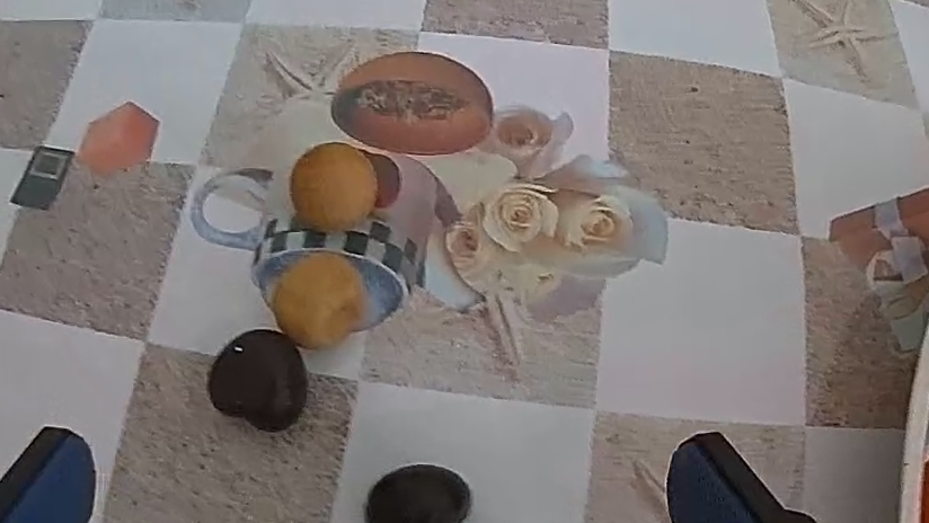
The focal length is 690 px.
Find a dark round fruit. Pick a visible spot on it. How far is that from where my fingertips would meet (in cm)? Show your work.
Where the fingertips would meet: pixel (374, 410), depth ≈ 13.1 cm
Dark round fruit: pixel (259, 374), depth ≈ 17.4 cm
Forward = object depth − fingertip depth = 17.4 − 13.1 = 4.3 cm
Right of the fingertips ≈ -2.9 cm
Down from the fingertips ≈ 0.3 cm
Straight-line distance = √(forward² + right² + down²) = √(4.3² + (-2.9)² + 0.3²) = 5.2 cm
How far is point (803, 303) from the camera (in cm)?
18.2
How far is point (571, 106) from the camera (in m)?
0.22
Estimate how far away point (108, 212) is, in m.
0.22
